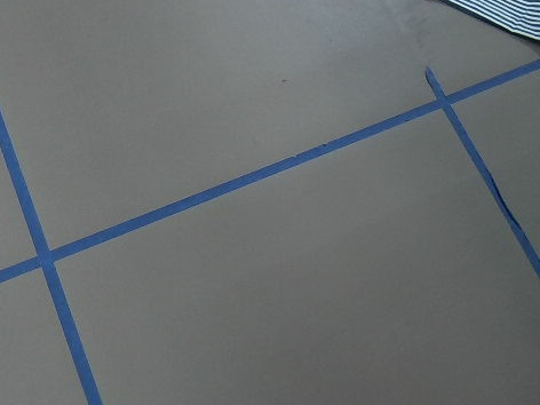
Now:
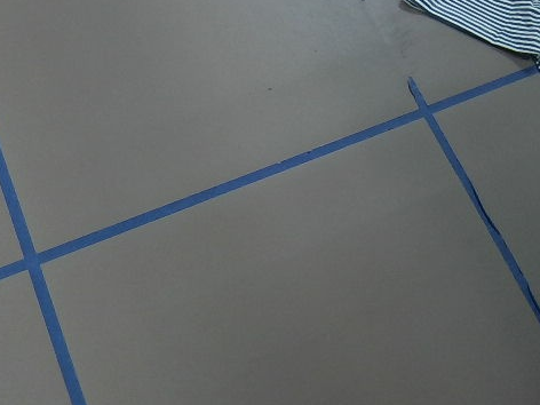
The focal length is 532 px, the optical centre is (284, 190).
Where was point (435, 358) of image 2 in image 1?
[455, 355]
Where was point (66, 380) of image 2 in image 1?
[82, 379]
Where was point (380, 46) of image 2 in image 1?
[396, 35]
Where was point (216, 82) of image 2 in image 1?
[229, 74]
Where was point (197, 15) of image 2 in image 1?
[209, 5]
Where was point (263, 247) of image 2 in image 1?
[280, 243]
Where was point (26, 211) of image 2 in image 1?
[39, 207]
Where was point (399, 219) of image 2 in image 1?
[418, 212]
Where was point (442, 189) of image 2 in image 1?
[461, 182]
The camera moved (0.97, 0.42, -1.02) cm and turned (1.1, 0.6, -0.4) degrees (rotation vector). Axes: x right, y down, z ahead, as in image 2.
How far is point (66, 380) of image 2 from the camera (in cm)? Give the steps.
Match in image 1: (82, 379)
Lens distortion: small
Corrected for the turn = (82, 379) rotated by (-1.1, -0.6, 0.4) degrees = (73, 390)
Parallax in y = 390 - 380 = 10 px
Pixels from centre = 390 - 190 = 200 px
Depth = (focal length * move down - pixels from centre * move ahead) / parallax = (532 * 0.42 - 200 * (-1.02)) / 10 = (223.44 - (-204)) / 10 = 427.44 / 10 = 42.7 cm
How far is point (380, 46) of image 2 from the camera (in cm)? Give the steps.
Match in image 1: (396, 35)
Lens distortion: small
Corrected for the turn = (396, 35) rotated by (-1.1, -0.6, 0.4) degrees = (391, 47)
Parallax in x = 391 - 380 = 11 px
Pixels from centre = 391 - 284 = 107 px
Depth = (focal length * move right - pixels from centre * move ahead) / parallax = (532 * 0.97 - 107 * (-1.02)) / 11 = (516.04 - (-109.14)) / 11 = 625.18 / 11 = 56.8 cm
